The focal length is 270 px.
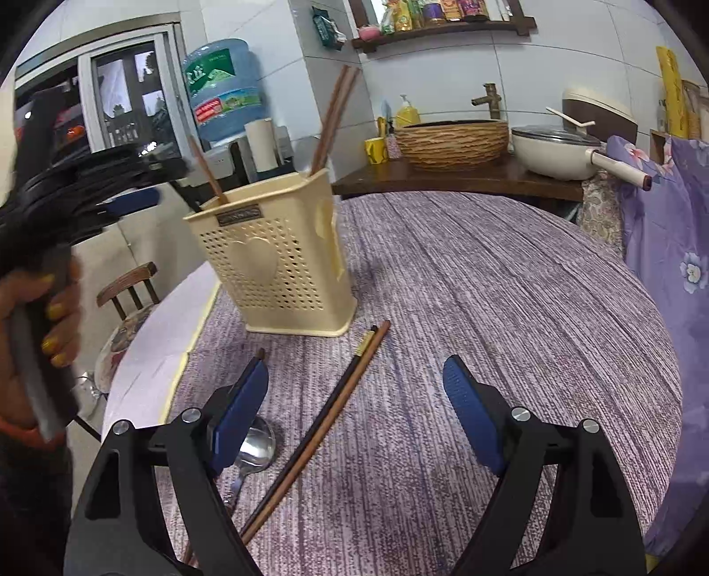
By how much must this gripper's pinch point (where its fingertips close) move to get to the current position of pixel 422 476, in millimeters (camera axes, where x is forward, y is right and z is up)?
(15, 44, -88)

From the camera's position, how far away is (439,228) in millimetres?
424

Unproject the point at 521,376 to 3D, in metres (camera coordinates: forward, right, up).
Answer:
(0.183, 0.136, -0.073)

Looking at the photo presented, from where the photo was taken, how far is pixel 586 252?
0.285m

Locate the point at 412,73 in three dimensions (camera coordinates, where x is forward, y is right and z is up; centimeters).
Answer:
(86.2, 24.1, 89.0)

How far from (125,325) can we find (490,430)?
0.936 meters

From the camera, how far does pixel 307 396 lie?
220 mm

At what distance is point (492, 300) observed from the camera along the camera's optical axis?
0.265 meters

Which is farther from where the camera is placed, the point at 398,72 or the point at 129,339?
the point at 398,72

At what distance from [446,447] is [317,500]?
9.5 cm

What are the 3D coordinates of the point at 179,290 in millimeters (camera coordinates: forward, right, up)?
(457, -343, -7)

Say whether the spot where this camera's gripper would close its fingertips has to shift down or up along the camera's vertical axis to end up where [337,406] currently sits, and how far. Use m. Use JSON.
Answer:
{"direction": "down", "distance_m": 0.059}

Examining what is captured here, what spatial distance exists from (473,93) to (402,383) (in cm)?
111.5

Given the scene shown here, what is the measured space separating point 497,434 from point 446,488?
108mm

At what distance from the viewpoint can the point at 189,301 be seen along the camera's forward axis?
0.406 m

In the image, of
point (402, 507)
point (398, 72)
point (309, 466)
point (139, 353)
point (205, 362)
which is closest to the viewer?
point (402, 507)

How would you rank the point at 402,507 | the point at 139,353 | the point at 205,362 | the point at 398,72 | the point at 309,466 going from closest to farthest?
the point at 402,507 < the point at 309,466 < the point at 205,362 < the point at 139,353 < the point at 398,72

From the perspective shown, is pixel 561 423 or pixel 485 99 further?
pixel 485 99

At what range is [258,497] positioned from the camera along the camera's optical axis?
0.478ft

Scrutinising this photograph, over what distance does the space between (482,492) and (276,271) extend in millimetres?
241

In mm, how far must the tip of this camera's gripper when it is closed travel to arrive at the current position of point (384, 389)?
97

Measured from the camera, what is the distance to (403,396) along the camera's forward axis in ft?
0.661

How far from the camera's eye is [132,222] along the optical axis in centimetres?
71.4

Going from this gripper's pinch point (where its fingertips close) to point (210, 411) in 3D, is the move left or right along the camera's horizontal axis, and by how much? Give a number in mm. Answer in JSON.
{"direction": "left", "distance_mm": 50}

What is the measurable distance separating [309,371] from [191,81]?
100.6 centimetres

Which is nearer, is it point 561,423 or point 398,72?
point 561,423

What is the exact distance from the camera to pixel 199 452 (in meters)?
0.059
